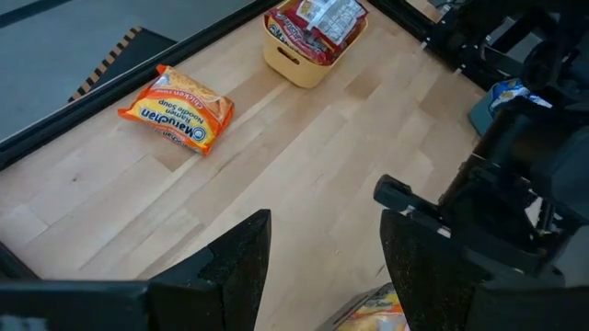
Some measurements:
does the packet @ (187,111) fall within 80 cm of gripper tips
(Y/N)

Y

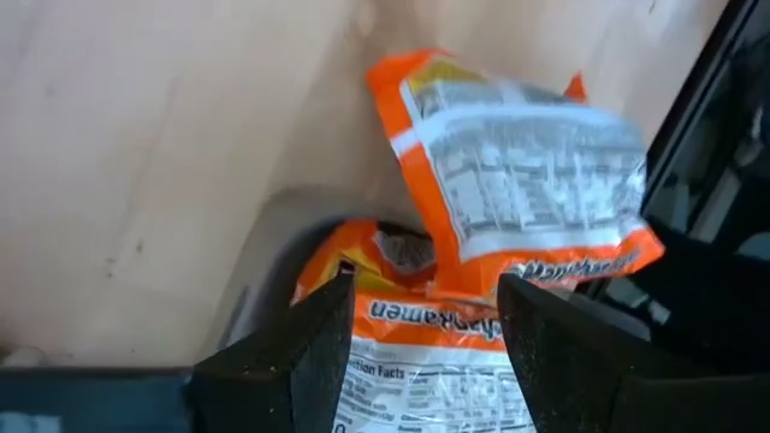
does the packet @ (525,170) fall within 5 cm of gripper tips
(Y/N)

N

